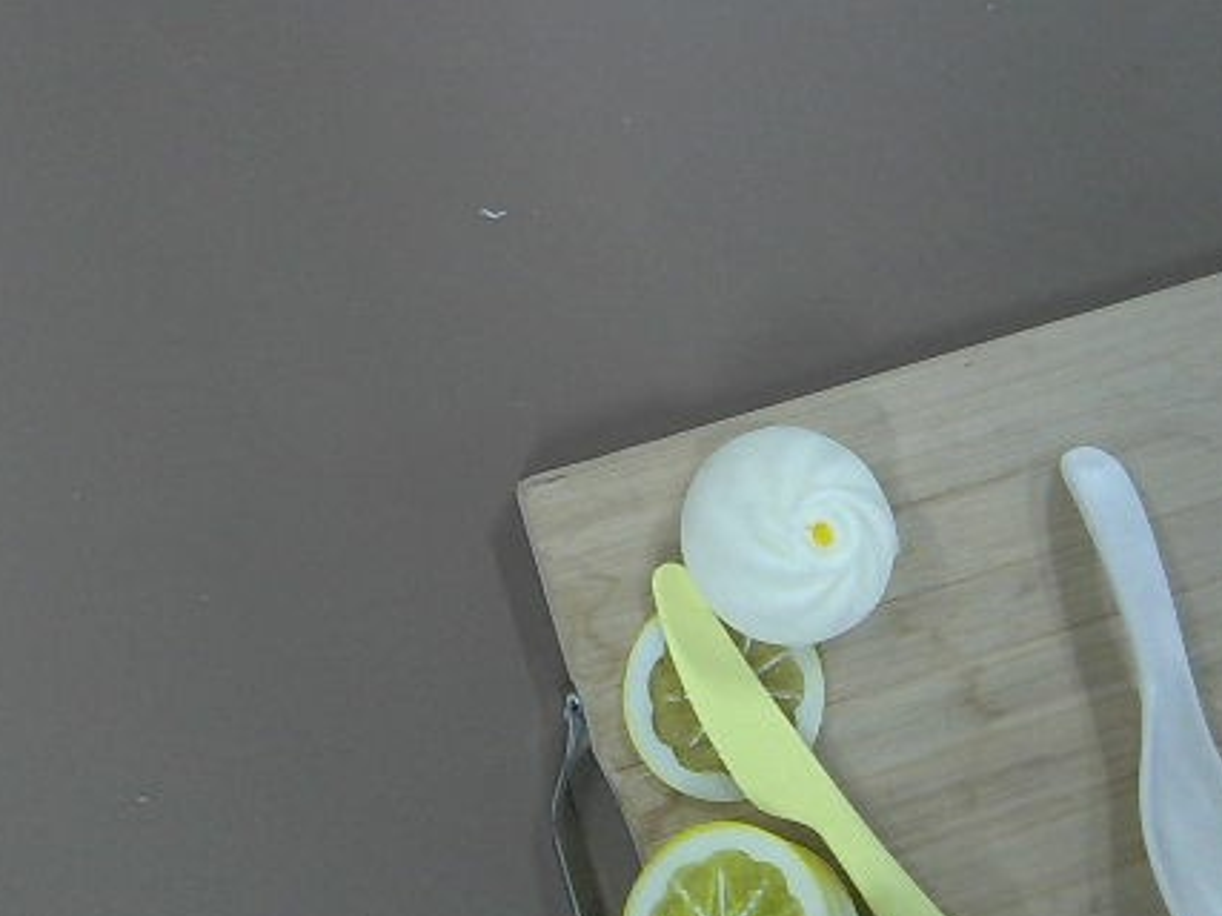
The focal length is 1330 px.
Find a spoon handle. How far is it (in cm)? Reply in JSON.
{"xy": [1103, 488], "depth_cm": 38.5}
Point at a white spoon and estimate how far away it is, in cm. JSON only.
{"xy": [1217, 871], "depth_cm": 37.0}
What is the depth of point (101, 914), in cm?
37.4
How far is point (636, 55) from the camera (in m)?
0.423
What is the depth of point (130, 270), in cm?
40.1
